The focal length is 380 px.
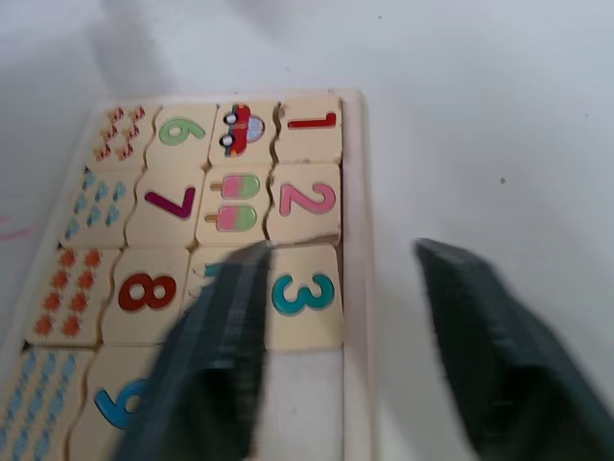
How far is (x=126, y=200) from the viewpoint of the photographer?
155mm

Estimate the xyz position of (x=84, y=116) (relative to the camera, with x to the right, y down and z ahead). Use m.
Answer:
(-0.110, -0.055, 0.185)

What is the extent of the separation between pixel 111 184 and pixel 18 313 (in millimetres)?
60

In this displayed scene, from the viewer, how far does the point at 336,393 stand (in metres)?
0.12

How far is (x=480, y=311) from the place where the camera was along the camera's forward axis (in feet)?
0.22

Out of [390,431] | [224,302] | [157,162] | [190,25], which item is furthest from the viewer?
[190,25]

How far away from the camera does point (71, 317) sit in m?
0.13

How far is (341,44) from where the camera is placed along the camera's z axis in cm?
19.1

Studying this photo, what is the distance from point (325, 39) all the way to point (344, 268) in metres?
0.13

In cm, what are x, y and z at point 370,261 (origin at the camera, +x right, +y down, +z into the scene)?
(2.3, 1.3, 13.7)

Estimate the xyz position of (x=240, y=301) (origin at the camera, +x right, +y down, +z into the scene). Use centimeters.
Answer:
(-1.2, 1.4, 7.0)

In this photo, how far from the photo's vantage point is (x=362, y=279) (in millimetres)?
132

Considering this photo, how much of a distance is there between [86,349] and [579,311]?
0.17m

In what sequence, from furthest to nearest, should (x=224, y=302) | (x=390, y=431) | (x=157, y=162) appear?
1. (x=157, y=162)
2. (x=390, y=431)
3. (x=224, y=302)

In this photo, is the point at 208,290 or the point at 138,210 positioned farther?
the point at 138,210

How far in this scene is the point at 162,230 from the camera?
146 millimetres

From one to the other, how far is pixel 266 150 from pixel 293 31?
8.3cm

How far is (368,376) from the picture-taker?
0.393 ft

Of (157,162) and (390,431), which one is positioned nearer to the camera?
(390,431)

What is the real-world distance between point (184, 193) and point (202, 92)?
2.37 inches

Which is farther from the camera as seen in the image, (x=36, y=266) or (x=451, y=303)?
(x=36, y=266)

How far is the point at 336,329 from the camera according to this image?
124 mm

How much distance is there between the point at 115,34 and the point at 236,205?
0.14 metres
